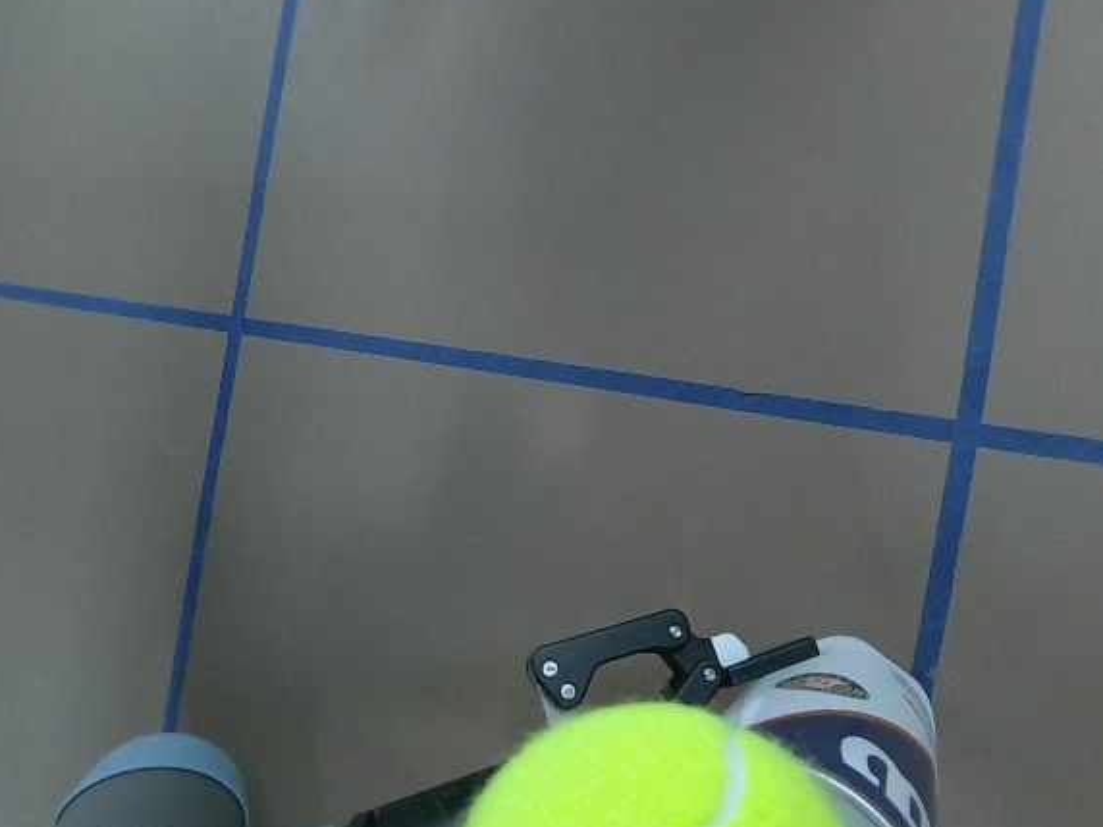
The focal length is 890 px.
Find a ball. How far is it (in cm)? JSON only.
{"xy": [637, 800], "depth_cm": 14.7}
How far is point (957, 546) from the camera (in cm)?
37.7
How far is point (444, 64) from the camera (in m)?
0.48
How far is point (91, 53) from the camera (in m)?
0.58
